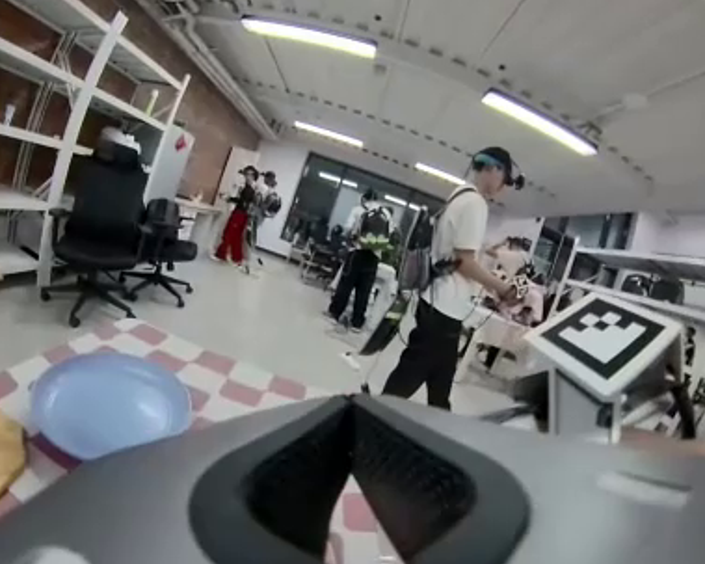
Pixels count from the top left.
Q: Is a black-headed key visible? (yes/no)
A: No.
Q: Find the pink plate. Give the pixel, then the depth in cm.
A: This image doesn't seem to have a pink plate in it.
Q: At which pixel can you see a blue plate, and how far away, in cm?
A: (108, 399), 36 cm
